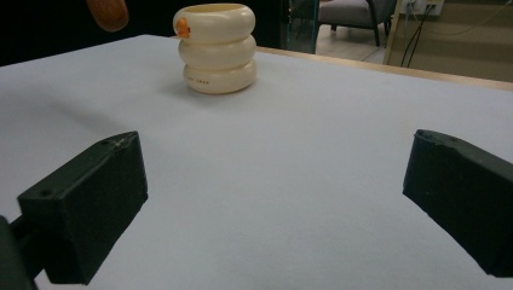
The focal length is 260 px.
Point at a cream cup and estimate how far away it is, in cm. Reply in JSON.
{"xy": [207, 23], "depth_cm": 29.7}
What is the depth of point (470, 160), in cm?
7.0
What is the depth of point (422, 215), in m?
0.174
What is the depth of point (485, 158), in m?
0.070
